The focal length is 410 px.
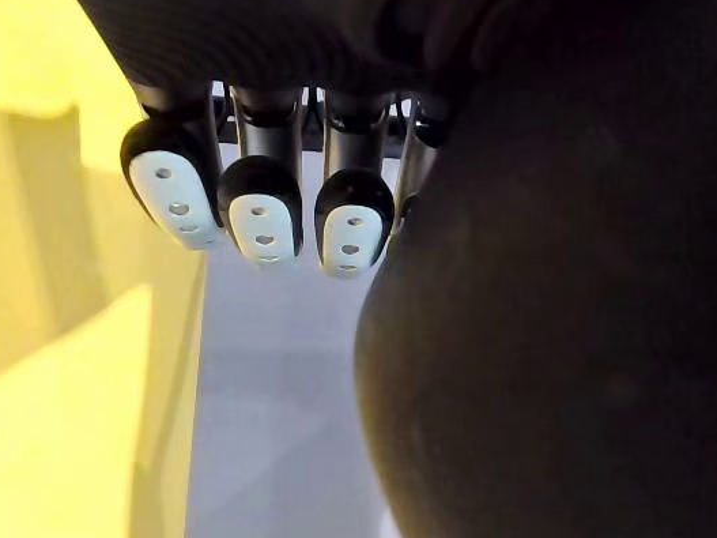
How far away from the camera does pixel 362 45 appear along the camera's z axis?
0.067 metres

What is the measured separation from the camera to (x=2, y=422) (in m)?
0.147

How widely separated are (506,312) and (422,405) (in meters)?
0.026

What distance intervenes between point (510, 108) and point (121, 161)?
8.2 cm

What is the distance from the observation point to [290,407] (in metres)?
0.709

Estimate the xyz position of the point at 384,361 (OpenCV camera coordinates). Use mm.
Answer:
(6, 21, 92)

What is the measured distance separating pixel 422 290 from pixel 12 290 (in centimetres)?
14.5

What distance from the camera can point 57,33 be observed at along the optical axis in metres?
0.141

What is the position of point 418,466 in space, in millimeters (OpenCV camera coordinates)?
(11, 37, 77)

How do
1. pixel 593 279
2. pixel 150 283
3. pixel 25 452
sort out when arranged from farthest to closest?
pixel 150 283 > pixel 25 452 > pixel 593 279

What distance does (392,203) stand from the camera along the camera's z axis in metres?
0.104

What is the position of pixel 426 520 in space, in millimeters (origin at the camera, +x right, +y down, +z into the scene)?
(13, 47, 76)

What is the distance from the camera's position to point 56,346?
16.6 cm

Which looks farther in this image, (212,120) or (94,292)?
(94,292)

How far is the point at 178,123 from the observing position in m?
0.092

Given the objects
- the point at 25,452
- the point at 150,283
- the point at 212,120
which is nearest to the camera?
the point at 212,120

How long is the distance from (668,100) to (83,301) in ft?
0.664

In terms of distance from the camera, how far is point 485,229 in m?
0.070

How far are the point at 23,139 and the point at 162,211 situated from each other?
0.068m

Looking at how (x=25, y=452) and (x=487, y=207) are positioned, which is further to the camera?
(x=25, y=452)

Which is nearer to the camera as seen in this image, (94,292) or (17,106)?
(17,106)

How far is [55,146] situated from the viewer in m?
0.151
